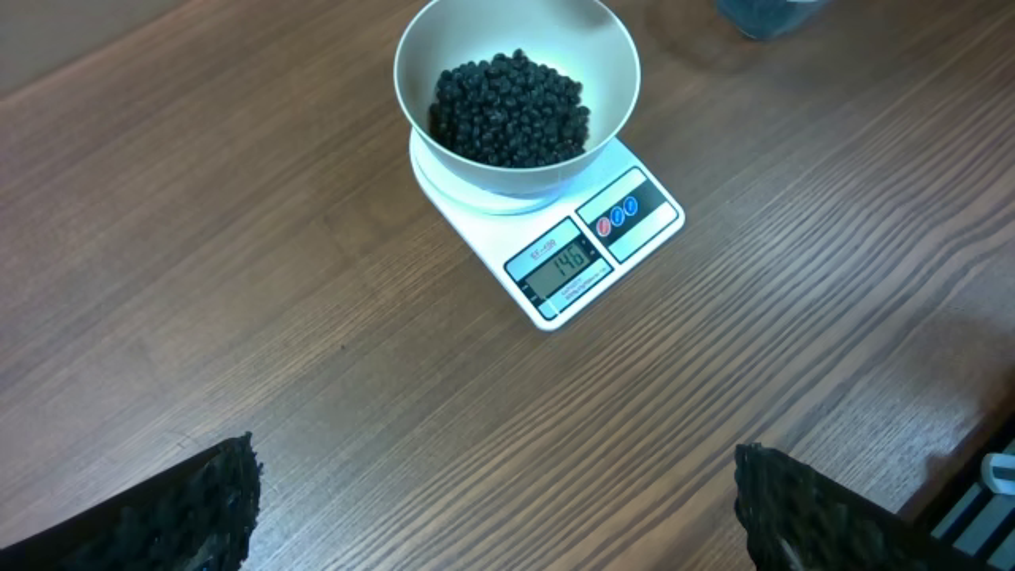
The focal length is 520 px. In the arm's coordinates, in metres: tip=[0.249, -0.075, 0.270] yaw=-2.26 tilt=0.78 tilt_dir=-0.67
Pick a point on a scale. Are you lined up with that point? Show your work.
Scale: pixel (559, 243)
Spot straight below the gripper: (514, 463)
Error right in the image ≈ 0.034 m
Error up in the image ≈ 0.160 m
Image right, in the arm's axes = (cos(yaw), sin(yaw)) = (cos(-2.26), sin(-2.26)) = (-0.636, -0.772)
Image up, in the arm's axes = (-sin(yaw), cos(yaw)) = (0.772, -0.636)
Move = error right × image right + error up × image up = 0.034 × (-0.636, -0.772) + 0.160 × (0.772, -0.636) = (0.102, -0.128) m
Goal = tip + move = (0.249, -0.075) + (0.102, -0.128) = (0.351, -0.203) m
Length of the move = √(0.102² + (-0.128)²) = 0.164 m
Lined up (within 0.02 m)? 0.164 ≥ 0.02, so no
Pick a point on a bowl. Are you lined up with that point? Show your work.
Bowl: pixel (568, 32)
Spot straight below the gripper: (514, 463)
Error right in the image ≈ 0.042 m
Error up in the image ≈ 0.314 m
Image right, in the arm's axes = (cos(yaw), sin(yaw)) = (cos(-2.26), sin(-2.26)) = (-0.636, -0.772)
Image up, in the arm's axes = (-sin(yaw), cos(yaw)) = (0.772, -0.636)
Move = error right × image right + error up × image up = 0.042 × (-0.636, -0.772) + 0.314 × (0.772, -0.636) = (0.216, -0.232) m
Goal = tip + move = (0.249, -0.075) + (0.216, -0.232) = (0.465, -0.307) m
Length of the move = √(0.216² + (-0.232)²) = 0.317 m
Lined up (within 0.02 m)? 0.317 ≥ 0.02, so no
